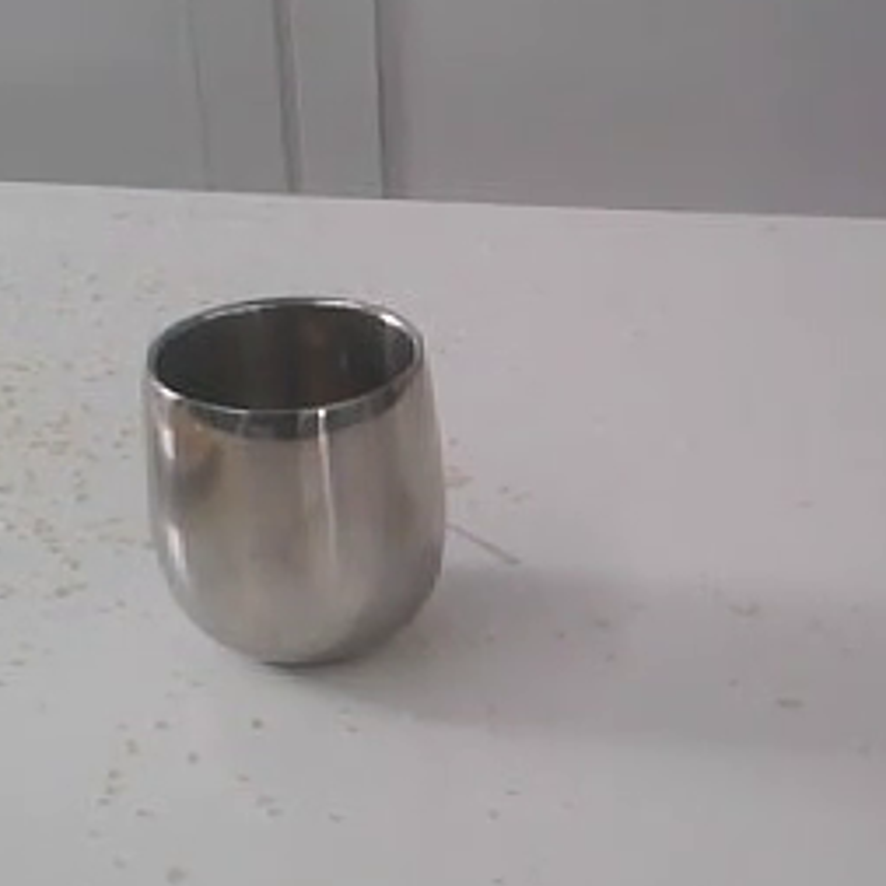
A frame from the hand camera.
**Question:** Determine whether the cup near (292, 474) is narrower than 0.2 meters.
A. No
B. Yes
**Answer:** B

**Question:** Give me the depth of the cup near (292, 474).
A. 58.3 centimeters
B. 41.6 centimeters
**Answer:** B

